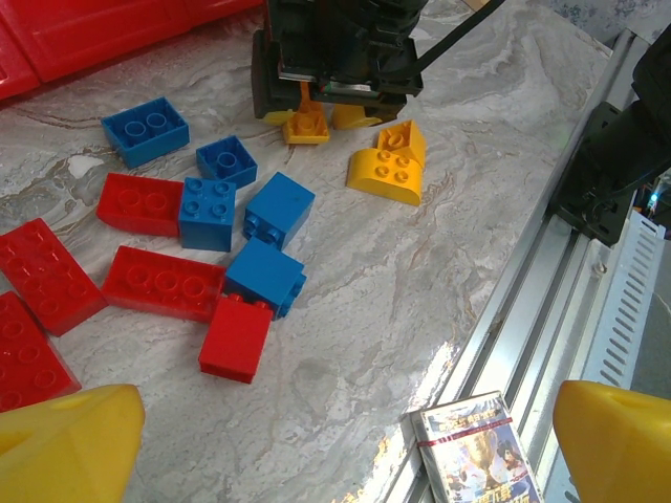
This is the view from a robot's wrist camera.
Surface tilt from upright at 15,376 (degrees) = 89
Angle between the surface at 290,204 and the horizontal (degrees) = 2
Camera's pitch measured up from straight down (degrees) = 30
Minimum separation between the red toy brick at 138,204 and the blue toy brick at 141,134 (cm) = 1.8
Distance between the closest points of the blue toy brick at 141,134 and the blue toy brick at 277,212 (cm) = 7.4
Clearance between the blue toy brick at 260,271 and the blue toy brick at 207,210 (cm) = 1.2
